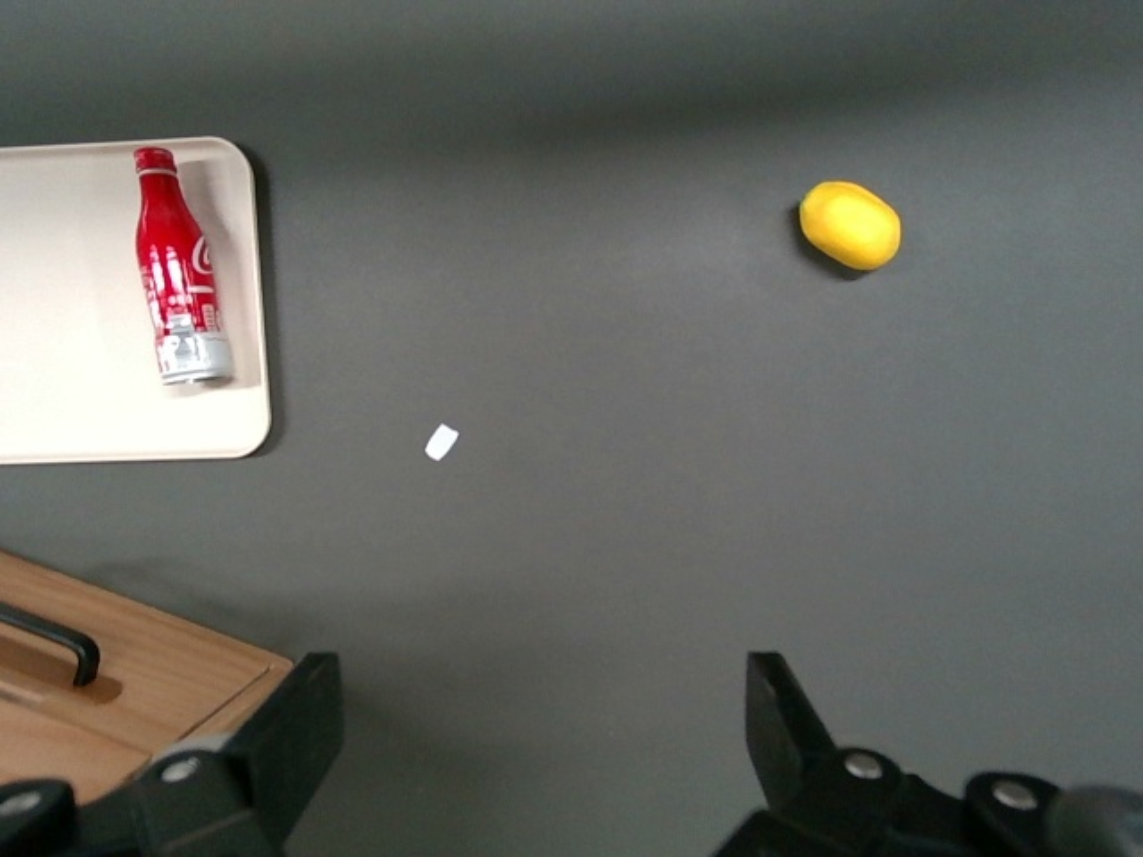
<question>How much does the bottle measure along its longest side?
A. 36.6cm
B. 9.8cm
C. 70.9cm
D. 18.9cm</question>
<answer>D</answer>
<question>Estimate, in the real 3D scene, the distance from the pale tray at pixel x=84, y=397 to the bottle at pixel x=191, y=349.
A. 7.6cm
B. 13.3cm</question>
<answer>B</answer>
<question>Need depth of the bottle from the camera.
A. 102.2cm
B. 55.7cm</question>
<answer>B</answer>
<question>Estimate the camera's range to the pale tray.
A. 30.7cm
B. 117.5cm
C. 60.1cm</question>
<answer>C</answer>
